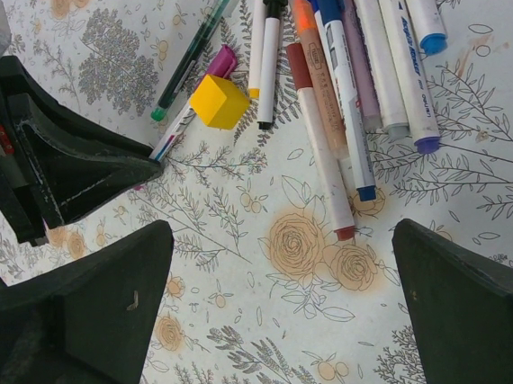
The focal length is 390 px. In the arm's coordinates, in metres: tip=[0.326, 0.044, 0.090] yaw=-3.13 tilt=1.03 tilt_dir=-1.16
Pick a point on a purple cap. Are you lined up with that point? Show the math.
Purple cap: at (223, 65)
Spot straight below the gripper: (366, 216)
Offset right in the picture ≈ -0.099 m
Offset up in the picture ≈ 0.103 m
Picture right, in the arm's axes = (cos(yaw), sin(yaw)) = (cos(-3.13), sin(-3.13)) = (-1.000, -0.012)
Picture up, in the arm's axes = (-sin(yaw), cos(yaw)) = (0.012, -1.000)
Move = offset right × picture right + offset up × picture up = -0.099 × (-1.000, -0.012) + 0.103 × (0.012, -1.000) = (0.100, -0.102) m
Goal = tip + move = (0.326, 0.044) + (0.100, -0.102) = (0.426, -0.058) m
Distance to move = √(0.100² + (-0.102)²) = 0.143 m
Lined up (within 0.02 m)? 0.143 ≥ 0.02, so no
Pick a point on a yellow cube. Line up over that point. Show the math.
Yellow cube: at (218, 99)
Spot straight below the gripper: (366, 216)
Offset right in the picture ≈ -0.088 m
Offset up in the picture ≈ 0.074 m
Picture right, in the arm's axes = (cos(yaw), sin(yaw)) = (cos(-3.13), sin(-3.13)) = (-1.000, -0.012)
Picture up, in the arm's axes = (-sin(yaw), cos(yaw)) = (0.012, -1.000)
Move = offset right × picture right + offset up × picture up = -0.088 × (-1.000, -0.012) + 0.074 × (0.012, -1.000) = (0.089, -0.073) m
Goal = tip + move = (0.326, 0.044) + (0.089, -0.073) = (0.415, -0.029) m
Distance to move = √(0.089² + (-0.073)²) = 0.115 m
Lined up already (within 0.02 m)? 0.115 ≥ 0.02, so no
